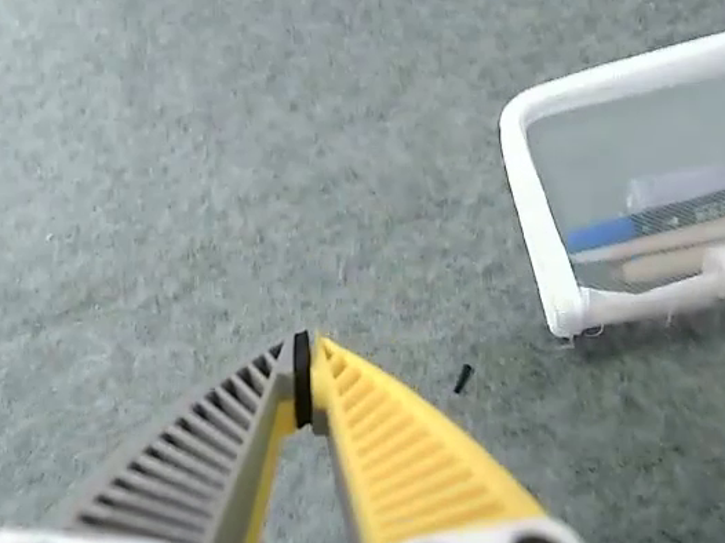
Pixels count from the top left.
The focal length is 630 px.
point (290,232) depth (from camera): 31.2 centimeters
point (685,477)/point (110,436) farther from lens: point (110,436)
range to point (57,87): 38.8 centimeters
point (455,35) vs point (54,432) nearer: point (54,432)
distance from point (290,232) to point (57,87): 20.0 centimeters
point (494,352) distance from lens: 26.9 centimeters
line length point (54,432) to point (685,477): 26.0 centimeters
